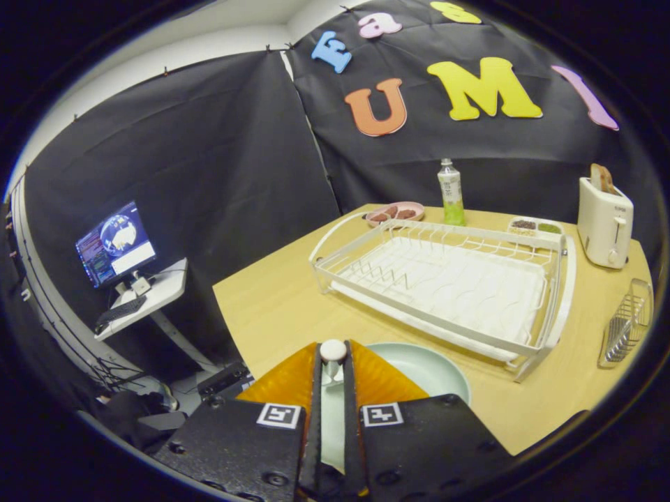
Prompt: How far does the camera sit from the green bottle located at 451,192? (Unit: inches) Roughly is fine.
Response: 19 inches

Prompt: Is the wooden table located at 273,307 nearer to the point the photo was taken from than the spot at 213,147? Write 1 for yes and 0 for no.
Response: 1

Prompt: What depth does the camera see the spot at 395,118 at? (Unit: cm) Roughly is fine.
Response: 73 centimetres

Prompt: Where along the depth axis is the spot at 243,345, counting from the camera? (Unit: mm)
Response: 335 millimetres

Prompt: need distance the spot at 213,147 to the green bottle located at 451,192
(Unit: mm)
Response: 975 millimetres

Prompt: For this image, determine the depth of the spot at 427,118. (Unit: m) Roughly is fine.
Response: 0.65 metres

